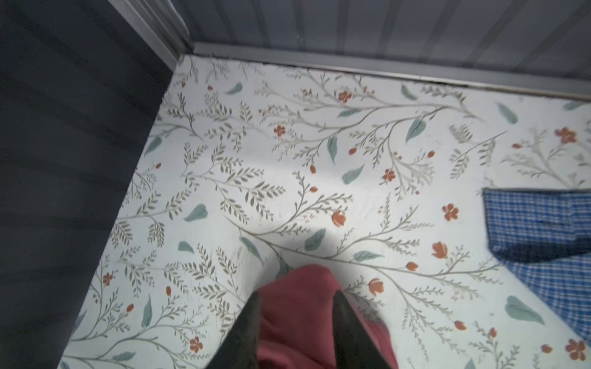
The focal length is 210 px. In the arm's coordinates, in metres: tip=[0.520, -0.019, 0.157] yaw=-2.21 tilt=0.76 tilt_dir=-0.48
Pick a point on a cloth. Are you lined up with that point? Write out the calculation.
Cloth: at (538, 223)
Spot straight below the gripper: (311, 272)
Error right in the picture ≈ 0.220 m
Error up in the picture ≈ 0.044 m
Picture right, in the arm's axes = (cos(yaw), sin(yaw)) = (cos(-2.21), sin(-2.21)) = (-0.597, -0.803)
Picture up, in the arm's axes = (-sin(yaw), cos(yaw)) = (0.803, -0.597)
Move = error right × picture right + error up × picture up = 0.220 × (-0.597, -0.803) + 0.044 × (0.803, -0.597) = (-0.096, -0.203) m
Goal = tip + move = (0.520, -0.019) + (-0.096, -0.203) = (0.424, -0.222) m
Length of the move = √((-0.096)² + (-0.203)²) = 0.225 m
Lined up (within 0.02 m)? 0.225 ≥ 0.02, so no
